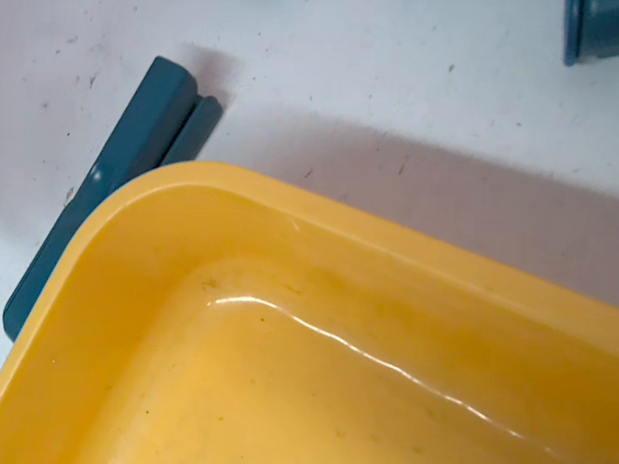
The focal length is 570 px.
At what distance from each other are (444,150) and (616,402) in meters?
0.107

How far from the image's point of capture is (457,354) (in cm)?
19.5

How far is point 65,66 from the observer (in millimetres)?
324

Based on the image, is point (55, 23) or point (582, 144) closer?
point (582, 144)

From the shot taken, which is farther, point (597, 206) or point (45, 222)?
point (45, 222)

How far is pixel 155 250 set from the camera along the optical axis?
0.209 meters

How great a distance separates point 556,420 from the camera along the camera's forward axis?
19.1 centimetres

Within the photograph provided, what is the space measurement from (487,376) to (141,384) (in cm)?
13.0

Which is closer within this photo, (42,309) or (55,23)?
(42,309)

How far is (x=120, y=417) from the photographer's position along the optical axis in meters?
0.233

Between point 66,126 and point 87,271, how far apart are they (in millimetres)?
147

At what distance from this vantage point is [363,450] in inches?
8.28

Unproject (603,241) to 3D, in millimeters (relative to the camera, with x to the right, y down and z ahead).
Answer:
(85, 5, 218)

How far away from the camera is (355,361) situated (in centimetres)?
22.0

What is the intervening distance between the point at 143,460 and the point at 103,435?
2.1cm

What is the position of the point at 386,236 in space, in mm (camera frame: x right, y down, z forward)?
(17, 2, 159)

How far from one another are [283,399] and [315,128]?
107 mm

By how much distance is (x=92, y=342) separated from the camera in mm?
208

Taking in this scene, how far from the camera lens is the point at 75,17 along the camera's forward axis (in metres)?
0.334

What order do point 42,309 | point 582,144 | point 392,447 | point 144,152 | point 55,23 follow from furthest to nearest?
point 55,23
point 144,152
point 582,144
point 392,447
point 42,309

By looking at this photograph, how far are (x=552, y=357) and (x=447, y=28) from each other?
14.1cm

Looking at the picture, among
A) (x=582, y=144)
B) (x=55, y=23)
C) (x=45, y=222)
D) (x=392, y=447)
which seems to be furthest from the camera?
(x=55, y=23)

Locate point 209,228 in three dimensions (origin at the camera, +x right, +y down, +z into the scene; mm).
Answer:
(-36, -2, 205)
